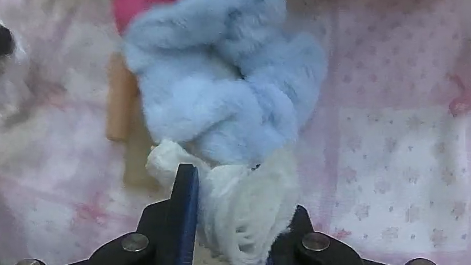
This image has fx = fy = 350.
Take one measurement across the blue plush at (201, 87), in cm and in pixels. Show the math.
True size ≈ 7.1 cm
Edge pixels: (146, 121), (290, 33)
Size in the image = sqrt((290 - 146)^2 + (121 - 33)^2) = 169 px
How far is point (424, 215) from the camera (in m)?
0.119
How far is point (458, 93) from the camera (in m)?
0.131
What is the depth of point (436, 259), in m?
0.109
